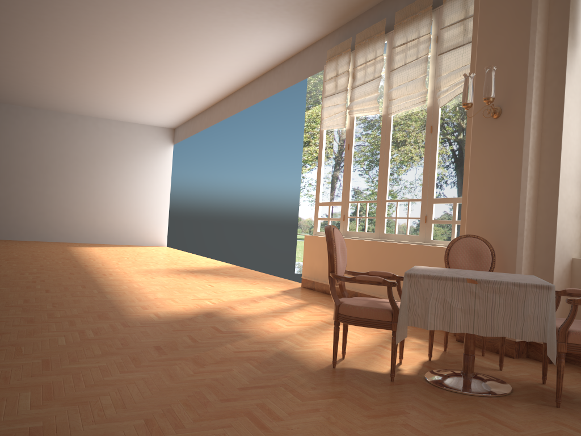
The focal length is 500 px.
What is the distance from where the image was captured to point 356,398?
106 inches

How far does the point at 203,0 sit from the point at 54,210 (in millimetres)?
10696

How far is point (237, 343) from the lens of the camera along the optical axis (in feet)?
12.3

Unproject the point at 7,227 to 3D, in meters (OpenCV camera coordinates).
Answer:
(-8.39, 0.10, 14.89)

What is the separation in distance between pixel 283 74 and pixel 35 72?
19.5ft

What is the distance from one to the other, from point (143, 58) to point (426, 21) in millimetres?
6095

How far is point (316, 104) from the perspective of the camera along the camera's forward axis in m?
14.0

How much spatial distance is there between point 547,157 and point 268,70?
7.10m

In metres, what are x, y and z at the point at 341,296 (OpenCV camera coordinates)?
(0.68, 0.97, 6.72)

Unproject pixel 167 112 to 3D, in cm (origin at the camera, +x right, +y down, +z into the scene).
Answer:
(-354, -322, 1449)

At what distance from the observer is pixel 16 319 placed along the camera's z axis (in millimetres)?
4109

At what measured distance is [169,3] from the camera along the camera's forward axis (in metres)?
7.24

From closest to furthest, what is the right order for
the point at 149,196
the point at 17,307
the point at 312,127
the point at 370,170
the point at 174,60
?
the point at 17,307
the point at 370,170
the point at 174,60
the point at 312,127
the point at 149,196

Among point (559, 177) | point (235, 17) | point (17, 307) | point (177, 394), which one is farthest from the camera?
point (235, 17)

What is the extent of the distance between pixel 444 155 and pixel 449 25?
4.54ft

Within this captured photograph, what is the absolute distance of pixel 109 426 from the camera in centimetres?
213

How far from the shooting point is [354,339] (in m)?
4.17

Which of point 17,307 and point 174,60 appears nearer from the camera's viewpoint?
point 17,307

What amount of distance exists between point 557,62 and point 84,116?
48.6ft

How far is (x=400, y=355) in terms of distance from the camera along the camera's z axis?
3.50m

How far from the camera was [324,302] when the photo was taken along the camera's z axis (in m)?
6.25

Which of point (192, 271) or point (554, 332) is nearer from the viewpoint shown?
point (554, 332)

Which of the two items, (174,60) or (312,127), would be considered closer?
(174,60)
